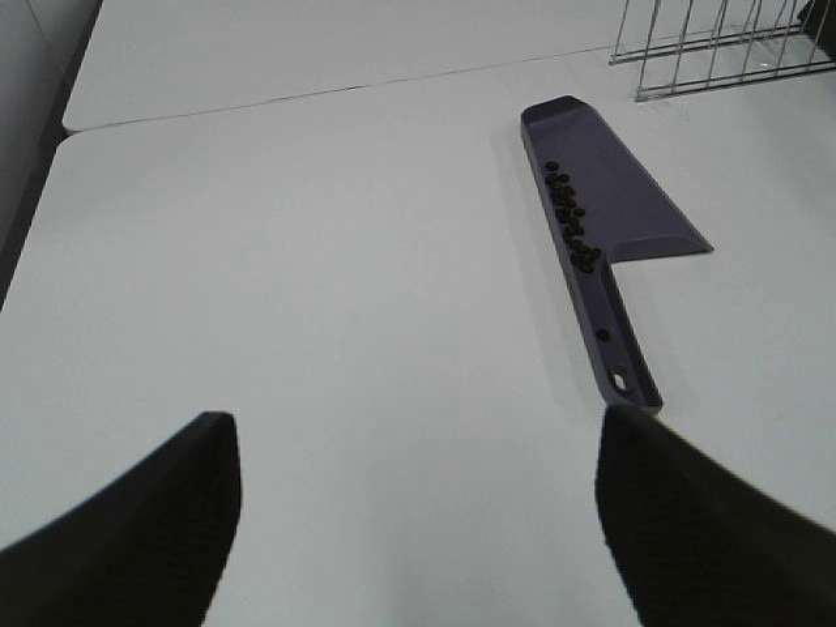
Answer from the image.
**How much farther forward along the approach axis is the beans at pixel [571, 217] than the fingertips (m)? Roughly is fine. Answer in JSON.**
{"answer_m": 0.38}

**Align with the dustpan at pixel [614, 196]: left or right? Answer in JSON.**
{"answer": "right"}

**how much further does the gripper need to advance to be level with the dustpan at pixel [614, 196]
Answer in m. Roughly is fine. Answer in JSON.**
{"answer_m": 0.40}

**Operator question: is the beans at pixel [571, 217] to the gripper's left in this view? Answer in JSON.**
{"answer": false}

